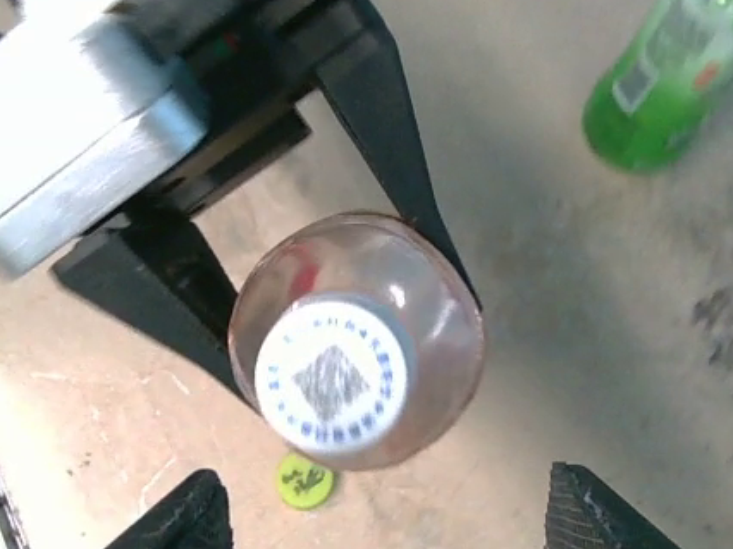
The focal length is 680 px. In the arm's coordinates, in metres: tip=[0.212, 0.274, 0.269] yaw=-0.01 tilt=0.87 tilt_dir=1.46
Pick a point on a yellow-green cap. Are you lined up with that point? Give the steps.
Yellow-green cap: at (305, 481)
Going straight down, the gripper lands at: (337, 529)
Error right in the picture ≈ -0.017 m
Error up in the picture ≈ 0.023 m
Picture right, in the arm's axes = (cos(yaw), sin(yaw)) = (cos(-0.01), sin(-0.01)) = (1.000, -0.010)
Picture up, in the arm's axes = (-sin(yaw), cos(yaw)) = (0.010, 1.000)
Move = error right × picture right + error up × picture up = -0.017 × (1.000, -0.010) + 0.023 × (0.010, 1.000) = (-0.017, 0.023) m
Goal = tip + move = (0.212, 0.274) + (-0.017, 0.023) = (0.195, 0.297) m
Distance to move = √((-0.017)² + 0.023²) = 0.029 m
Lined up (within 0.02 m)? 0.029 ≥ 0.02, so no
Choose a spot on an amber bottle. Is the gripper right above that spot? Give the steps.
Amber bottle: at (439, 326)
Going straight down, the gripper lands at: (337, 529)
Error right in the picture ≈ 0.017 m
Error up in the picture ≈ 0.042 m
Picture right, in the arm's axes = (cos(yaw), sin(yaw)) = (cos(-0.01), sin(-0.01)) = (1.000, -0.010)
Picture up, in the arm's axes = (-sin(yaw), cos(yaw)) = (0.010, 1.000)
Move = error right × picture right + error up × picture up = 0.017 × (1.000, -0.010) + 0.042 × (0.010, 1.000) = (0.017, 0.042) m
Goal = tip + move = (0.212, 0.274) + (0.017, 0.042) = (0.229, 0.316) m
Distance to move = √(0.017² + 0.042²) = 0.045 m
Lined up (within 0.02 m)? 0.045 ≥ 0.02, so no
